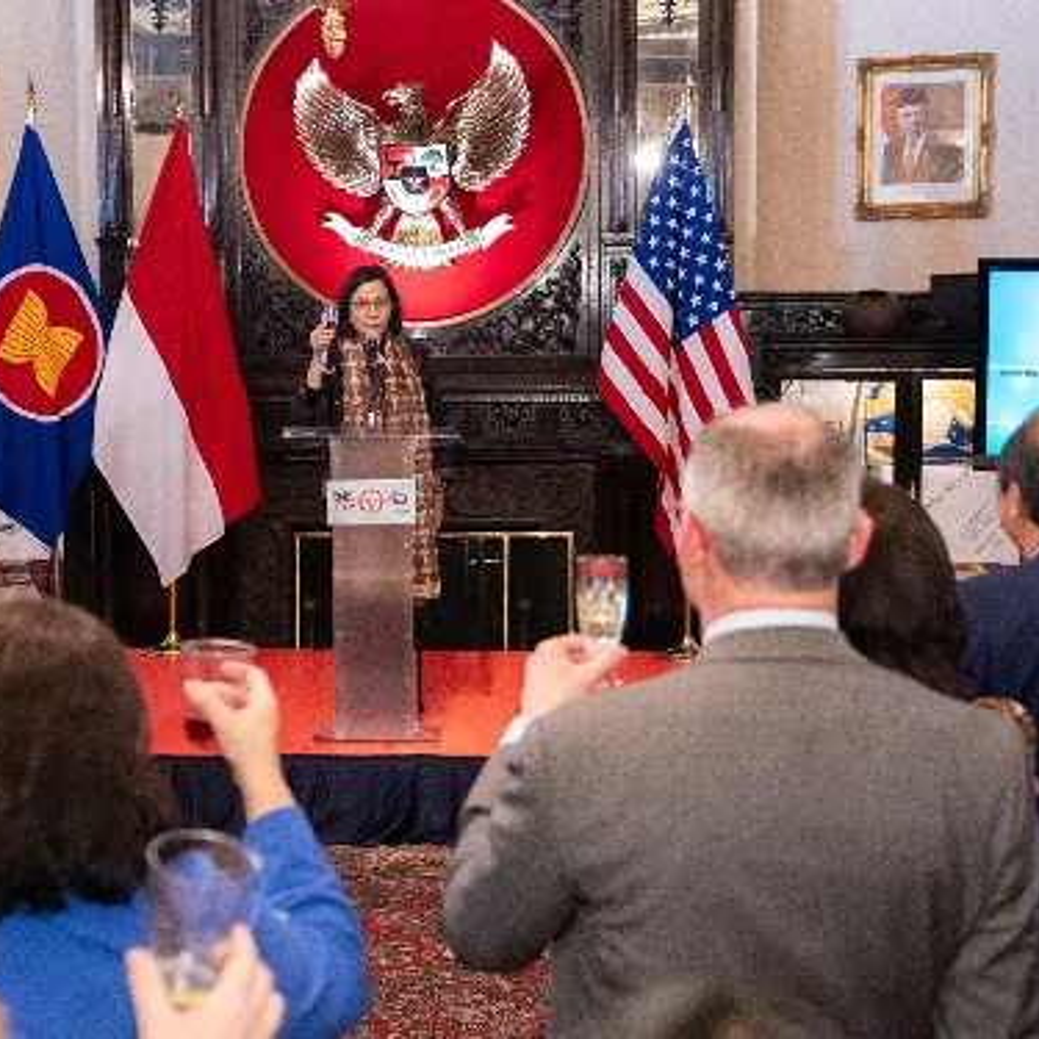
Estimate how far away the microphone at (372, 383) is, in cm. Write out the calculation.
Edges: (372, 334), (375, 431)
True size across the view: about 29.4 cm
Size in pixels = sqrt((375 - 372)^2 + (431 - 334)^2) = 97 px
Focal length: about 1830 px
Distance = focal length * true size / size in pixels = 1830 * 29.4 / 97 = 554.7 cm
